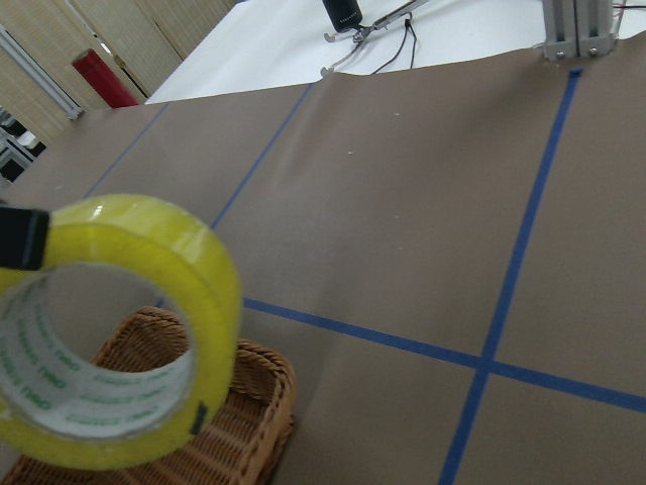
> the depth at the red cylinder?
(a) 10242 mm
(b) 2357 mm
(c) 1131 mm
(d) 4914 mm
(c)
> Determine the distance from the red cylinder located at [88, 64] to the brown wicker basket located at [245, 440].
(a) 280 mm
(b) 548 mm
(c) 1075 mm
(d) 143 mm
(c)
